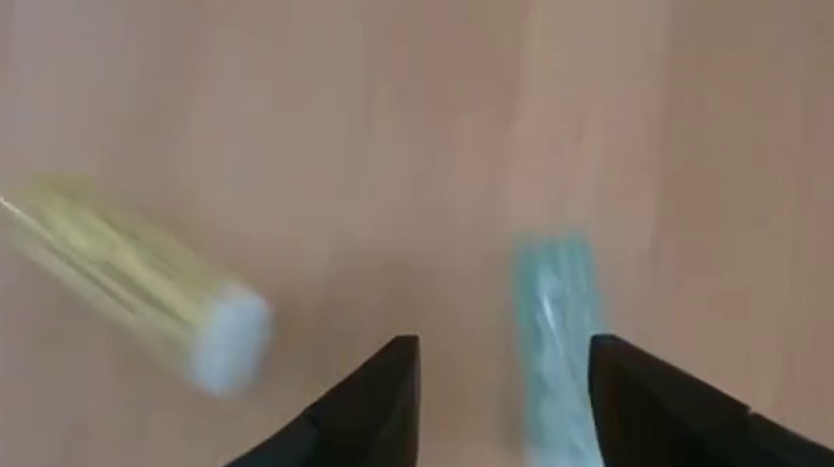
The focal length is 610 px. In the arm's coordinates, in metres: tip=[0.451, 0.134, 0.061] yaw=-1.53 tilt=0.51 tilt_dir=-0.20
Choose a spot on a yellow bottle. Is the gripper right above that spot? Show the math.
Yellow bottle: pixel (187, 309)
Where the gripper would land: (460, 363)
Error right in the picture ≈ -0.072 m
Error up in the picture ≈ 0.015 m
Picture right, in the arm's axes = (cos(yaw), sin(yaw)) = (cos(-1.53), sin(-1.53)) = (0.041, -0.999)
Picture up, in the arm's axes = (-sin(yaw), cos(yaw)) = (0.999, 0.041)
Move = error right · picture right + error up · picture up = -0.072 · (0.041, -0.999) + 0.015 · (0.999, 0.041) = (0.012, 0.073) m
New position = tip + move = (0.451, 0.134) + (0.012, 0.073) = (0.463, 0.207) m
Distance to move = √(0.012² + 0.073²) = 0.074 m
Lined up (within 0.02 m)? 0.074 ≥ 0.02, so no
